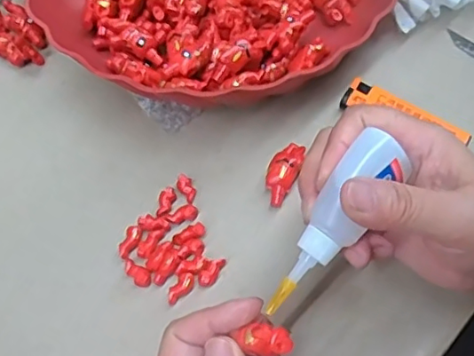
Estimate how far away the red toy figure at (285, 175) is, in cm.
33.6
